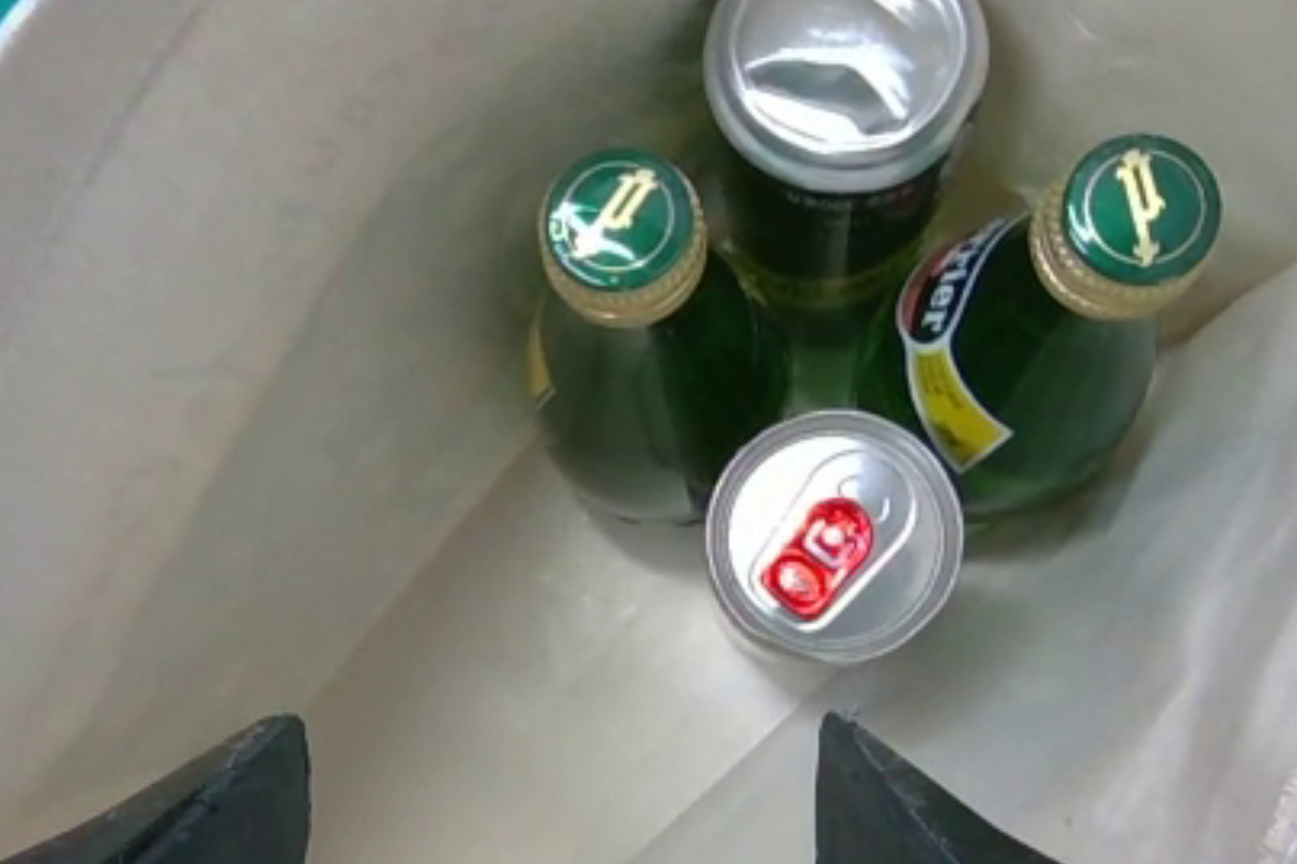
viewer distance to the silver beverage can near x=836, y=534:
26 centimeters
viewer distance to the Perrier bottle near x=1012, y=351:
25 centimeters
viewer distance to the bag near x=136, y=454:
23 centimeters
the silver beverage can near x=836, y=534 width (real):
5 centimeters
